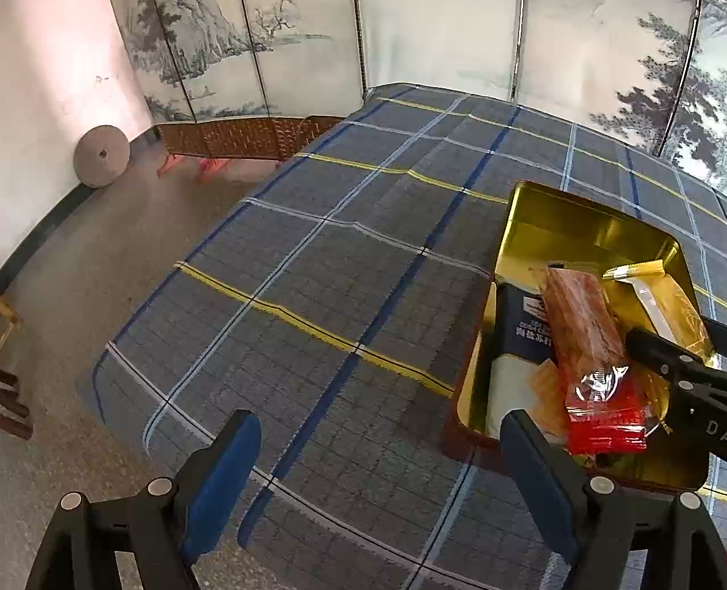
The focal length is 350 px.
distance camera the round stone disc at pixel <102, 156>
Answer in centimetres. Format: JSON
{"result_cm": 185.9}
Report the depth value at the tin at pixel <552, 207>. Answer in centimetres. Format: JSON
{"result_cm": 28.0}
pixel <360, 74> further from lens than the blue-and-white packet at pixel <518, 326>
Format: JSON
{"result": true}
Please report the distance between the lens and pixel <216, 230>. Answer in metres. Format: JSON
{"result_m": 0.348}
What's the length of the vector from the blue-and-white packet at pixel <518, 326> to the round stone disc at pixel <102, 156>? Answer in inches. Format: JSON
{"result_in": 110.2}
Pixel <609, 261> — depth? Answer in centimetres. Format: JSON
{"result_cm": 27.2}
